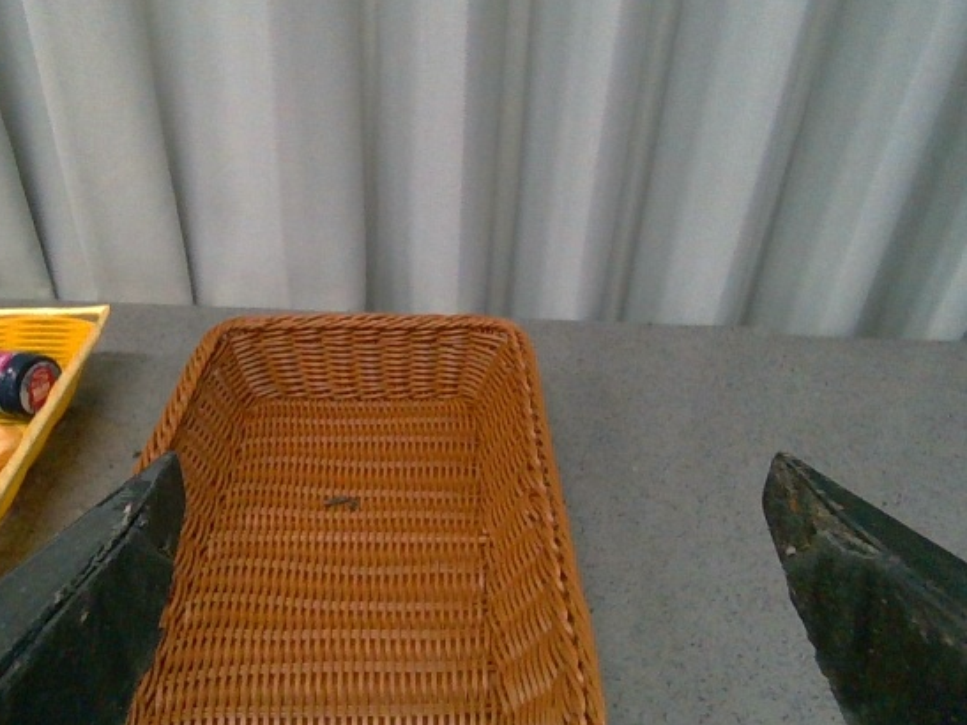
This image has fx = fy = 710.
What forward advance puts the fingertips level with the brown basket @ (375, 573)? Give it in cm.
20.1 cm
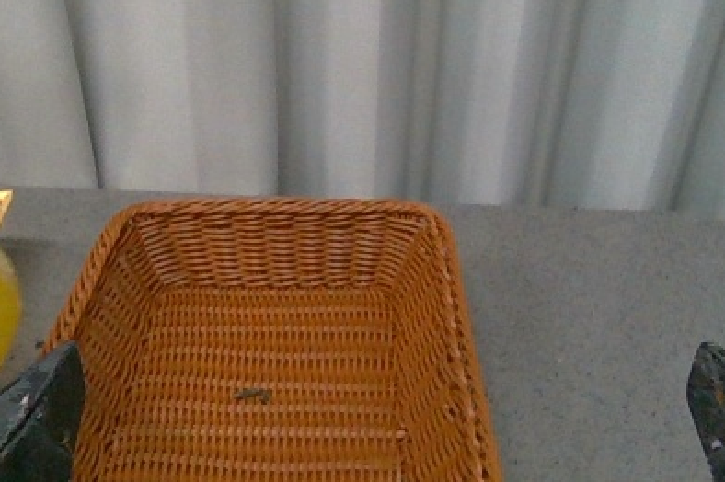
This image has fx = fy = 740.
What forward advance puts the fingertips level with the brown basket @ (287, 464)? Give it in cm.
20.3 cm
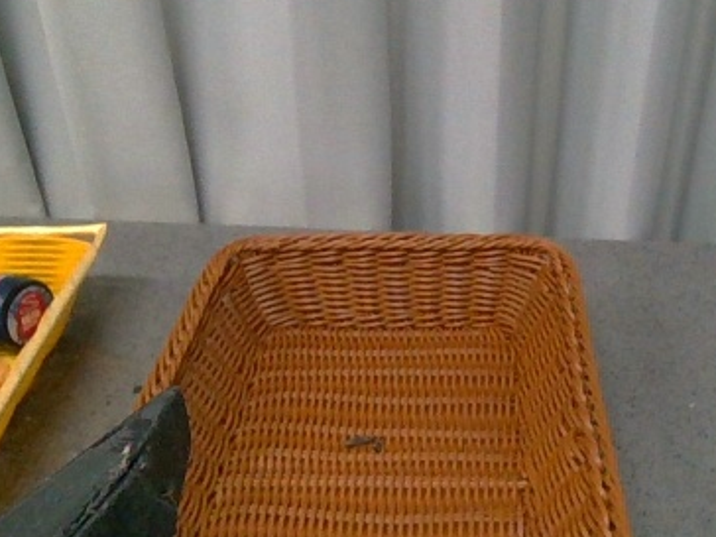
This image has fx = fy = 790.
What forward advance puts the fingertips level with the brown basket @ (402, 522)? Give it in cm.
20.1 cm
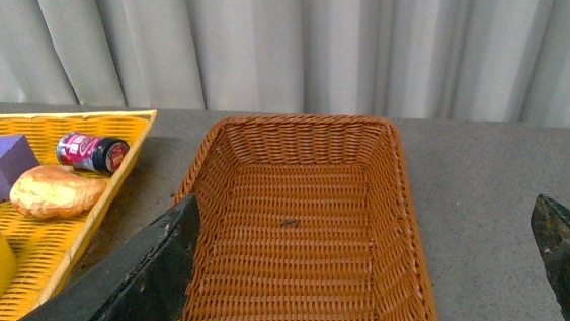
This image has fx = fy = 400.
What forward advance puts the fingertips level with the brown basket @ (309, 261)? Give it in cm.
20.4 cm
